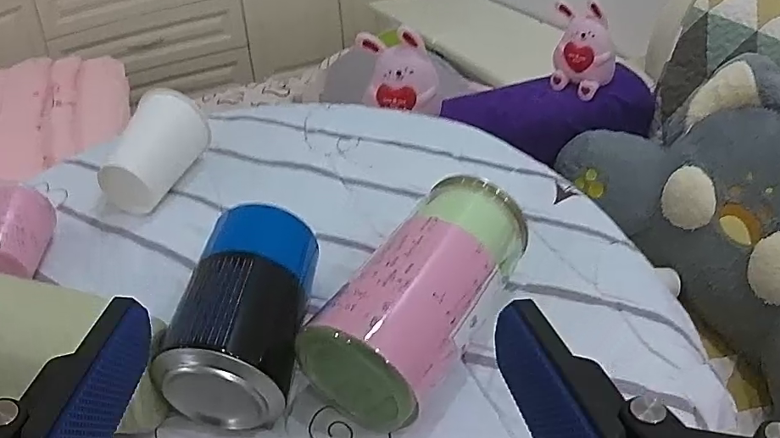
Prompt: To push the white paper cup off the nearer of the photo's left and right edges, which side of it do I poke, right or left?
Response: right

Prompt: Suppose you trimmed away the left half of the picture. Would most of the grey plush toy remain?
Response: yes

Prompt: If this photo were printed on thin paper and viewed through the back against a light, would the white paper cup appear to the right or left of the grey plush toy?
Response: right

